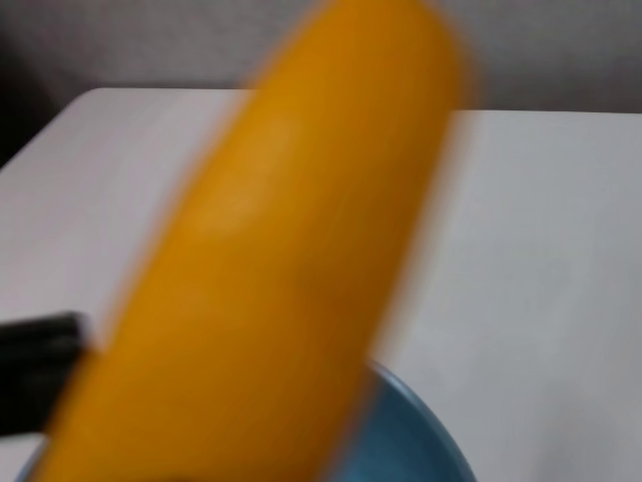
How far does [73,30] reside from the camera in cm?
69.3

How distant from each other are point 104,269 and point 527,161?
13.32 inches

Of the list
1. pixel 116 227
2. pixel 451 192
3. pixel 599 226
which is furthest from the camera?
pixel 116 227

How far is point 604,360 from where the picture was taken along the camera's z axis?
304 mm

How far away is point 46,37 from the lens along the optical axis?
72.9 cm

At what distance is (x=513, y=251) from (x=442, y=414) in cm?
11.5

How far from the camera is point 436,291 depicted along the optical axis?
0.368m

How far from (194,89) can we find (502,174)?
1.286ft

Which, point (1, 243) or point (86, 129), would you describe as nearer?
point (1, 243)

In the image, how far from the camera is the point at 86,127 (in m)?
0.709

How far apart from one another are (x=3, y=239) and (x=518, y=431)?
1.671 ft

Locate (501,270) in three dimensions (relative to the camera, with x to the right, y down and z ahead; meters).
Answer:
(0.103, 0.017, 0.363)

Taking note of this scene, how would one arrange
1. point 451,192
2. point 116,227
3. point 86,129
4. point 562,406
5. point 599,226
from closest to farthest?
point 562,406
point 599,226
point 451,192
point 116,227
point 86,129

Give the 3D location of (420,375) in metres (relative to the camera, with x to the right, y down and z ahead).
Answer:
(0.051, 0.072, 0.331)

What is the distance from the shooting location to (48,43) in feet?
2.414

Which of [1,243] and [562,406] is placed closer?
[562,406]

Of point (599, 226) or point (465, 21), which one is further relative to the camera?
point (465, 21)

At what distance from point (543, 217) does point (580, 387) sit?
0.121m

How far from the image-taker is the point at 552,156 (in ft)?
1.373

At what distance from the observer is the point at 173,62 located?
2.158 feet

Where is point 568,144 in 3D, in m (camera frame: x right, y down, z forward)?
(0.165, -0.068, 0.421)

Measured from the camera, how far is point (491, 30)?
1.499 feet

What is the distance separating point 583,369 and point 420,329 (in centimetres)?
8.8
